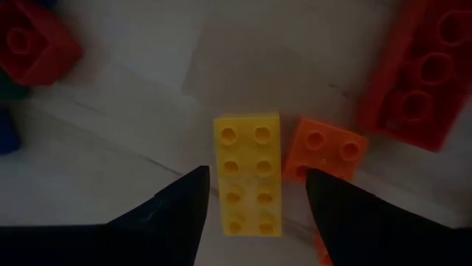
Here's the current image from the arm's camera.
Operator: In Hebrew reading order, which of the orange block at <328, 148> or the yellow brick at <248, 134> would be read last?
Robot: The yellow brick
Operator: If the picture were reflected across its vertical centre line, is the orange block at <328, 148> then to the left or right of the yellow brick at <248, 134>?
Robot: Left
